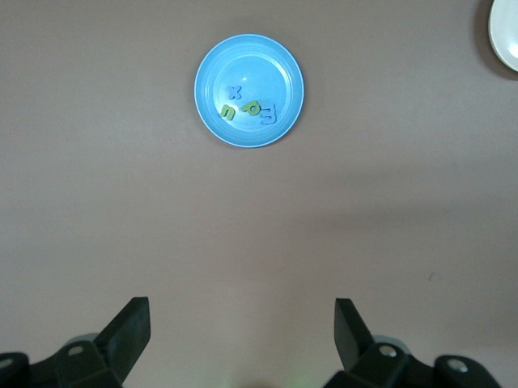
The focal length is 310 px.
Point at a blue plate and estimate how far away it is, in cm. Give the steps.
Pixel: (248, 84)
Edges: (248, 34), (248, 146)
Size in the image = 146 - 34 = 112 px
True size ≈ 19.8 cm
Depth = focal length * true size / size in the image = 310 * 19.8 / 112 = 54.8 cm
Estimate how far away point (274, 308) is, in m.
0.662
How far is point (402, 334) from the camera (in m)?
0.668
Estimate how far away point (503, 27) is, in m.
0.555
